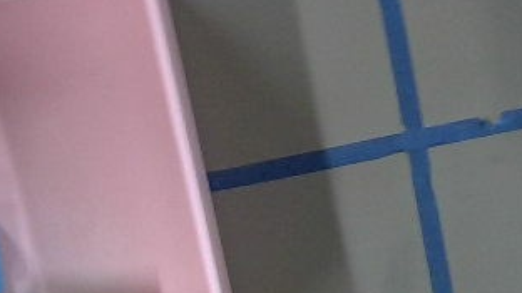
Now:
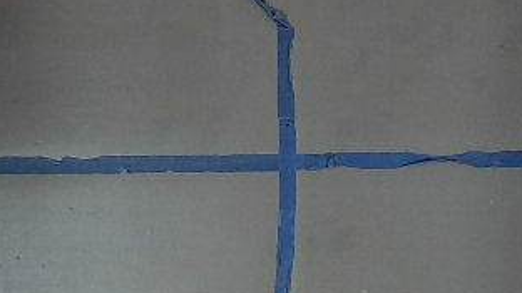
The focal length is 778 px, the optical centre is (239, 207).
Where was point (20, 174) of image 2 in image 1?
out of view
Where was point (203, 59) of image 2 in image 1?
out of view
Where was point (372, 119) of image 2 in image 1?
out of view
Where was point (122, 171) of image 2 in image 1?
out of view
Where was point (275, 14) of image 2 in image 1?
out of view
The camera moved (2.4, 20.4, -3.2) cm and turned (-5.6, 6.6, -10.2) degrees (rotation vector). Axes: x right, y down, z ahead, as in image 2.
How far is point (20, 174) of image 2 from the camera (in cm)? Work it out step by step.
In image 1: out of view, so can't triangulate
Depth ≈ 45.9 cm
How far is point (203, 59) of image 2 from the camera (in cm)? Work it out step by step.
In image 1: out of view, so can't triangulate
Depth ≈ 44.8 cm
